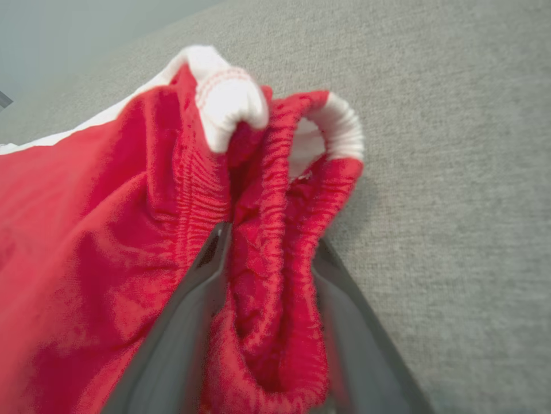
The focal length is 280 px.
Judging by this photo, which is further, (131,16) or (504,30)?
(131,16)

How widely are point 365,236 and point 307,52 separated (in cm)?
11.2

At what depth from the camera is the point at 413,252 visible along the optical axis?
0.284 feet

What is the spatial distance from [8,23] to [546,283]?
985 mm

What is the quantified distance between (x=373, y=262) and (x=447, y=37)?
4.24 inches

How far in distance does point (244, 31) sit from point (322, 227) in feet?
0.56

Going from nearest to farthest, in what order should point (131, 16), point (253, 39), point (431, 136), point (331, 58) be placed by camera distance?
point (431, 136)
point (331, 58)
point (253, 39)
point (131, 16)

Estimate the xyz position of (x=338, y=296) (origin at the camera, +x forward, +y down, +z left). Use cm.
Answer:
(7.4, 2.3, -1.6)

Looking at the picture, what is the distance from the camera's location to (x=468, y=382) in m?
0.07

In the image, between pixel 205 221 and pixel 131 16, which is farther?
pixel 131 16

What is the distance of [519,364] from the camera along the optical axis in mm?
68

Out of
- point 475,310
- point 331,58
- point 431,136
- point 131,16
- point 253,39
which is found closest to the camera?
point 475,310

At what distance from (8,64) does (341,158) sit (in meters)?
1.03

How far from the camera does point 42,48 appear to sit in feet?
2.12

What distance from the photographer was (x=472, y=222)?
8.5 cm

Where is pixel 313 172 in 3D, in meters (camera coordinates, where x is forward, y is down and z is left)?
(0.104, -0.012, -0.014)

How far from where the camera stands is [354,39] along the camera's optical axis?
14.6cm

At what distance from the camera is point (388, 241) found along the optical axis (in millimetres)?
90

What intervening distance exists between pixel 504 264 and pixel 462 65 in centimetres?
8.1

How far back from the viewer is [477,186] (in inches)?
3.53

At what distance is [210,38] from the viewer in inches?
8.31

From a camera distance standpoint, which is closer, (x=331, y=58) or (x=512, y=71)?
(x=512, y=71)

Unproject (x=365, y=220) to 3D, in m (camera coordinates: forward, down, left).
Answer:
(0.096, 0.005, -0.030)
